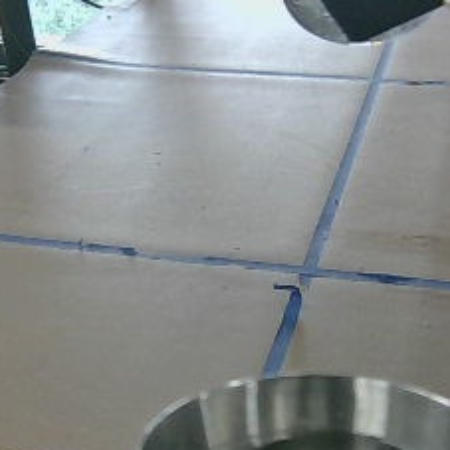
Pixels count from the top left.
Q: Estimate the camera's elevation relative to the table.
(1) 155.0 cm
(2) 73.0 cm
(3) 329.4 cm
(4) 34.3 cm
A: (4)
